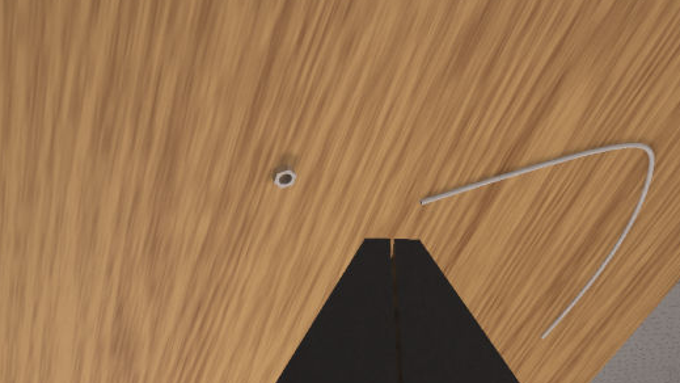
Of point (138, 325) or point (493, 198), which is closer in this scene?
point (138, 325)

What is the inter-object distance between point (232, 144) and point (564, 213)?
1.188ft

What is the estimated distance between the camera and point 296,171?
508 mm

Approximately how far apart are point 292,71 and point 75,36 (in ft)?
0.464

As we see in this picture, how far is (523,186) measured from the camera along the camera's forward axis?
0.610m

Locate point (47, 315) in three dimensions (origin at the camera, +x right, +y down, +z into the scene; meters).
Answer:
(-0.237, 0.100, 0.524)

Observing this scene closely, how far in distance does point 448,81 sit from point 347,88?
83 millimetres

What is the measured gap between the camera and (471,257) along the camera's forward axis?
2.156 ft

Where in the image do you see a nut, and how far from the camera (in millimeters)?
(283,180), 506 millimeters

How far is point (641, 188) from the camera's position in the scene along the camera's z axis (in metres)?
0.673

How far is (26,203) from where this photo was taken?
0.449 metres

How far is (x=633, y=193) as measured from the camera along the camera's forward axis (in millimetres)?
674

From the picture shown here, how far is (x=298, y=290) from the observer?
60.4 cm

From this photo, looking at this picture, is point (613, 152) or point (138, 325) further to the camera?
point (613, 152)

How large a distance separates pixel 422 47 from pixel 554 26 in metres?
0.111

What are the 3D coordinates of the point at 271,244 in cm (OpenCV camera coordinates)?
(-5.8, 4.5, 55.3)

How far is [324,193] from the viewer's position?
0.534m

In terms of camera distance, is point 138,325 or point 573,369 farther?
point 573,369
